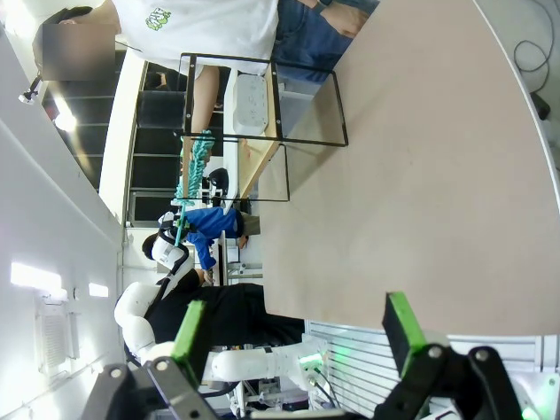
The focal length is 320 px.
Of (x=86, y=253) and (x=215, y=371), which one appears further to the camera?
(x=86, y=253)

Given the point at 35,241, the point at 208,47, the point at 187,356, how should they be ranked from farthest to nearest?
1. the point at 35,241
2. the point at 208,47
3. the point at 187,356

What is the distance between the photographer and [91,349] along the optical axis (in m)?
3.280

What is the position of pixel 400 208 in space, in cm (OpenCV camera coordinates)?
(19.8, -0.3, 49.9)

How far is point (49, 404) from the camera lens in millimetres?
1874

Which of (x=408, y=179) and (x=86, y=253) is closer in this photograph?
(x=408, y=179)

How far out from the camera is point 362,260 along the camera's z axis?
0.606m

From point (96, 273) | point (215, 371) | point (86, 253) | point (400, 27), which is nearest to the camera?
point (400, 27)

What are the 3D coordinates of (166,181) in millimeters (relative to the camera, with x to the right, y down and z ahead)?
(-1947, -497, 5197)

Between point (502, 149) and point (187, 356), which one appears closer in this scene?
point (187, 356)

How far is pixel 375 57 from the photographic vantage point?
551mm

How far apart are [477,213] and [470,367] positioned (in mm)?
323

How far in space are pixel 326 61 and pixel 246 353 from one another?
3.129 ft

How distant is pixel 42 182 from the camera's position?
233.0cm

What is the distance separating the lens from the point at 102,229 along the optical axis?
4258 millimetres

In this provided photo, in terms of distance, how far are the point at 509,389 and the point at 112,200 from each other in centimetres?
550.3

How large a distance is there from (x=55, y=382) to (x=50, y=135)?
2351 mm

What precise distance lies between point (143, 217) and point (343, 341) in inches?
191.77

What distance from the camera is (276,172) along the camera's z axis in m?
1.177

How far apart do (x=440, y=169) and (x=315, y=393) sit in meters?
0.990

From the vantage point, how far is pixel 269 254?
1254mm

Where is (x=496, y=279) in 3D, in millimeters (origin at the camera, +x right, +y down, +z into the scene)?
(255, 81, 308)

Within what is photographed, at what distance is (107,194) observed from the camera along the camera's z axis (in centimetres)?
474.3
